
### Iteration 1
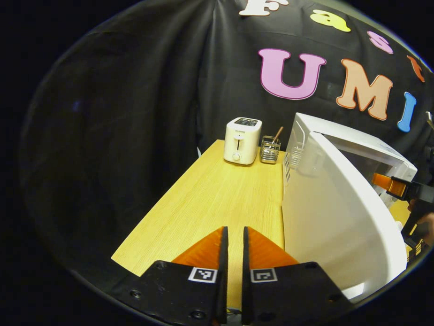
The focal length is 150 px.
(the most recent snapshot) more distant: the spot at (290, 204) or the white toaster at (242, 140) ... the white toaster at (242, 140)
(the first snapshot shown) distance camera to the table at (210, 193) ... 0.420m

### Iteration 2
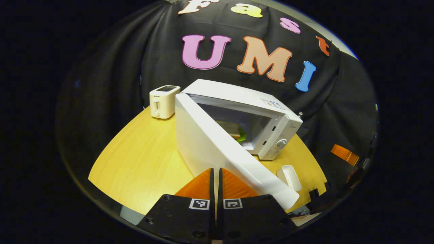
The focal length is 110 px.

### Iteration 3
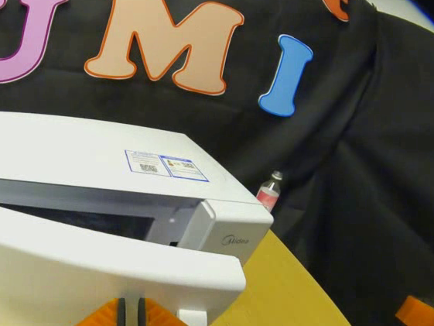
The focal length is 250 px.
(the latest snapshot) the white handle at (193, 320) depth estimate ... 0.120m

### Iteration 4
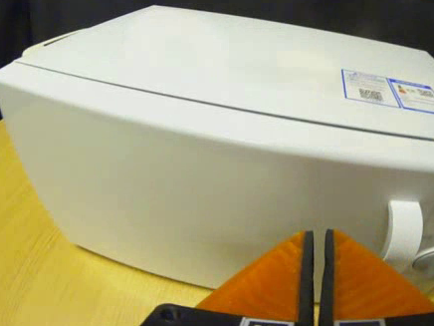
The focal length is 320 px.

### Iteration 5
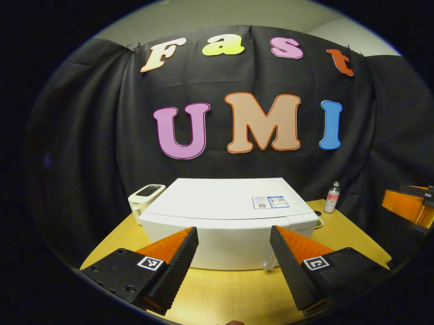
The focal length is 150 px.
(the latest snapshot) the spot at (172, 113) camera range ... 0.665m
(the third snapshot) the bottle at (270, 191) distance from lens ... 0.637m
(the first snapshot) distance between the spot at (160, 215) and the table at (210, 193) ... 0.157m
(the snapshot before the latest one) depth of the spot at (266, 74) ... 0.205m
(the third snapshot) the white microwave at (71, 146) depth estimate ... 0.218m
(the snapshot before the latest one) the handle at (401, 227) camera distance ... 0.145m
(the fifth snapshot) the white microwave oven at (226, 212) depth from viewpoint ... 0.276m
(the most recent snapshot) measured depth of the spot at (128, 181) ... 0.757m
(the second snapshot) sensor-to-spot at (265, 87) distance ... 0.622m
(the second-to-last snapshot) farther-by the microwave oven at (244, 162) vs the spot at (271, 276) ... 0.043m
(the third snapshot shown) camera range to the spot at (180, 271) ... 0.116m
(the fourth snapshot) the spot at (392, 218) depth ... 0.149m
